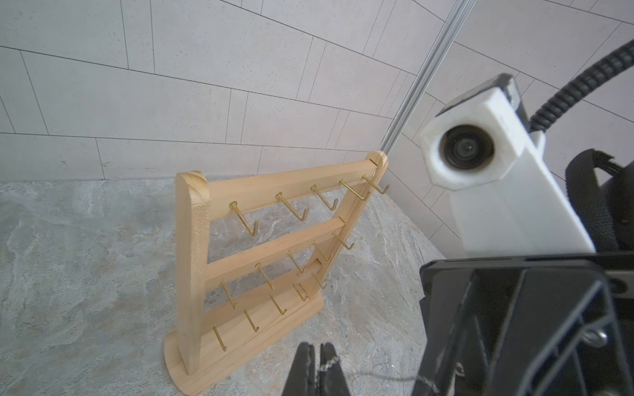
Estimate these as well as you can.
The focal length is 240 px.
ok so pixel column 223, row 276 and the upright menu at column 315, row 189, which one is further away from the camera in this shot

I don't see an upright menu.

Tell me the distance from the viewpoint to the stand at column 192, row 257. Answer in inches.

6.7 inches

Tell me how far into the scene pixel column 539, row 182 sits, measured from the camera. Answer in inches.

4.1 inches

